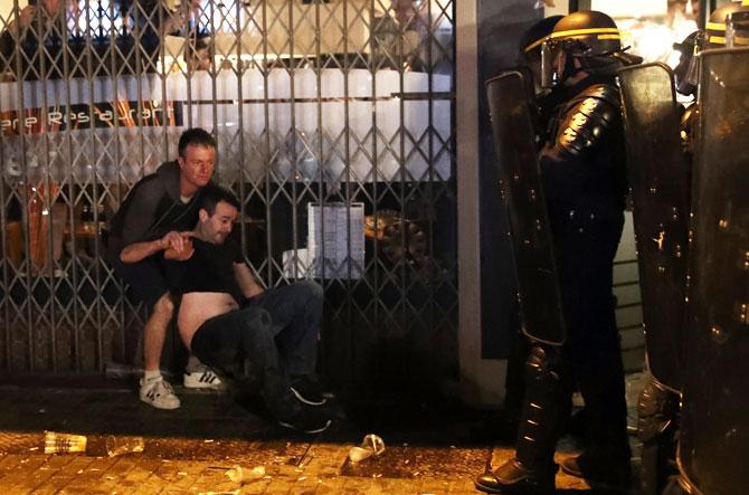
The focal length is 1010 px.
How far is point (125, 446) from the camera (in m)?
5.83
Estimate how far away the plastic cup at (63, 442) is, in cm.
578.5
